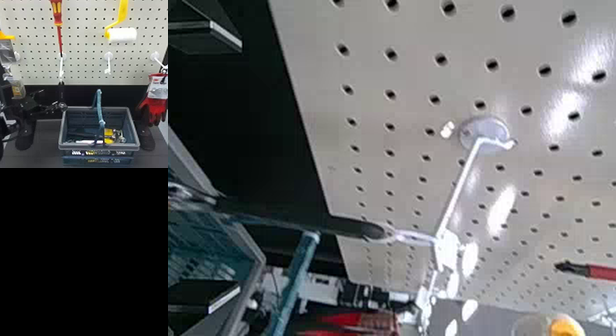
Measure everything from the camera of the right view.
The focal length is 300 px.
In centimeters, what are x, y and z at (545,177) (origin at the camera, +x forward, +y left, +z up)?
(23.6, -11.9, -0.7)

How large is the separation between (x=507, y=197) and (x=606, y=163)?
79 mm

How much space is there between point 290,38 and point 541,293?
454 mm

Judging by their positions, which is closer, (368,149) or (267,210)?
(267,210)

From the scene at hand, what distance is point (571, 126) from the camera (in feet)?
0.639

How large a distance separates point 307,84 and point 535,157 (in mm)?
171

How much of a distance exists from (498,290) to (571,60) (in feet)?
1.248

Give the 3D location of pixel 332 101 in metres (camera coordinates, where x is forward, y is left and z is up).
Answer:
(0.212, 0.042, 0.047)

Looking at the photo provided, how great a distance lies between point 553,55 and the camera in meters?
0.162

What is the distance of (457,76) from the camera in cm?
18.1

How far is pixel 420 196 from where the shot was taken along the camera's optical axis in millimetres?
289

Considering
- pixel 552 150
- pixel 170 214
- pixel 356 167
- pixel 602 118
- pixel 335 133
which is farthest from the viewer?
pixel 170 214

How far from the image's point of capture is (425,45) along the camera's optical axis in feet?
0.555

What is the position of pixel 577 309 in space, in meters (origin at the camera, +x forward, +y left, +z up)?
(0.465, -0.286, -0.219)

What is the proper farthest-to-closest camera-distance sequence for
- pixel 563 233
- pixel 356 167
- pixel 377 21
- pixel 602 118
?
pixel 563 233 → pixel 356 167 → pixel 602 118 → pixel 377 21

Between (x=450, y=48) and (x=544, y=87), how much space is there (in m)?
0.060

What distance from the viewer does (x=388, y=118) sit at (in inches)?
8.50

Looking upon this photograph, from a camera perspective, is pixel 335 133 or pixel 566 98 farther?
pixel 335 133

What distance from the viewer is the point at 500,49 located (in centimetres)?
16.4

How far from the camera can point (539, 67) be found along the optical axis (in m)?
0.169

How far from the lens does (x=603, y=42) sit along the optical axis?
0.501ft

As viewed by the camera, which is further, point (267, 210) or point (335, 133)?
point (335, 133)

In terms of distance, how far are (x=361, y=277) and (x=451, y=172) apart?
0.321 metres
